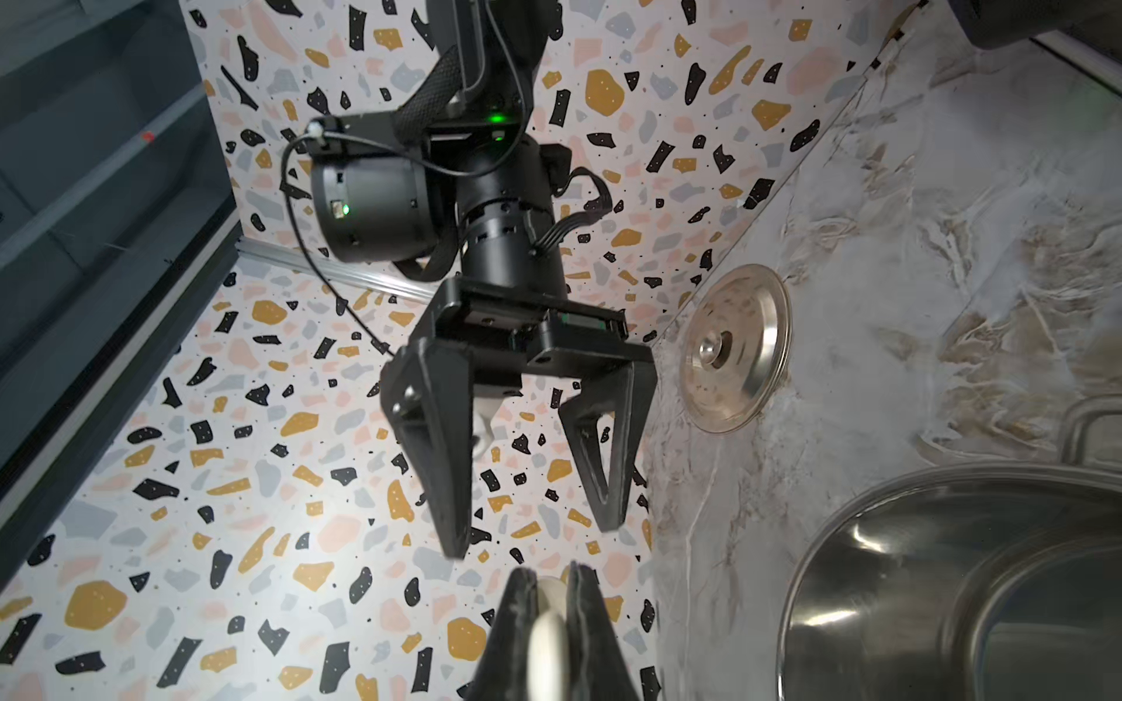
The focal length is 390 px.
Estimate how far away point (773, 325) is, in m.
0.55
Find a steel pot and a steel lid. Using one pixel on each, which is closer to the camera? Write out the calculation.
Steel pot: pixel (956, 590), depth ≈ 30.6 cm
Steel lid: pixel (738, 334), depth ≈ 61.3 cm
Compare the depths: 30.6 < 61.3
Closer to the camera: steel pot
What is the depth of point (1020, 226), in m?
0.32
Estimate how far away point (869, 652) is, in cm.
29.2
